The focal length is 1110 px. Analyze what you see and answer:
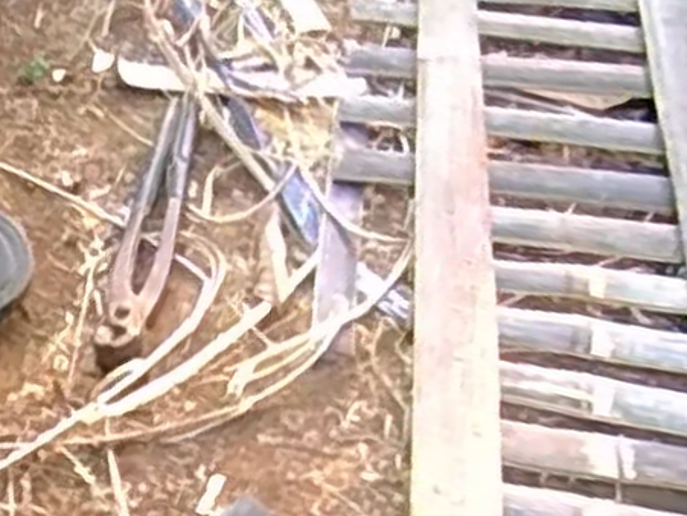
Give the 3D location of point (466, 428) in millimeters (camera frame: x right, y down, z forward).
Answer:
(58, 84, 567)

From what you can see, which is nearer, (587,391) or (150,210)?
(587,391)

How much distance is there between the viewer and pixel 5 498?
536 millimetres

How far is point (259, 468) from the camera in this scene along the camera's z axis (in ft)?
1.870

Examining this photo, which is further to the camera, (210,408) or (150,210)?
(150,210)

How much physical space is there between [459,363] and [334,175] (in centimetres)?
17.1

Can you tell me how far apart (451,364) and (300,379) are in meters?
0.080

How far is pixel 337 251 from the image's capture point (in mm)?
670

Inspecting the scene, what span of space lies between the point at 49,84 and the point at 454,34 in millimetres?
284

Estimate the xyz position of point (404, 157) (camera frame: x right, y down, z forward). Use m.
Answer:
(0.037, -0.063, 0.713)

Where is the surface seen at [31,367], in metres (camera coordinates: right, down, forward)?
(-0.170, 0.060, 0.589)

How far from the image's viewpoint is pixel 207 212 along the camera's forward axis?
2.271ft

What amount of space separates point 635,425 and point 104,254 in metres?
0.303

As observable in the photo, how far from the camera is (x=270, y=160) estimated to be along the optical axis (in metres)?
0.698

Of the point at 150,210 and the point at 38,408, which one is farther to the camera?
the point at 150,210

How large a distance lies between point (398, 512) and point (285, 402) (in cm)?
8.1

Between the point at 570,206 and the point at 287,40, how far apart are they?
22.5 centimetres

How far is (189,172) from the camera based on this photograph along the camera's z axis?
2.318ft

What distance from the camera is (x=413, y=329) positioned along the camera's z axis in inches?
24.08

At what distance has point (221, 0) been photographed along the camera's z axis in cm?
80.3

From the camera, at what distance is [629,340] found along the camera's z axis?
0.636 meters
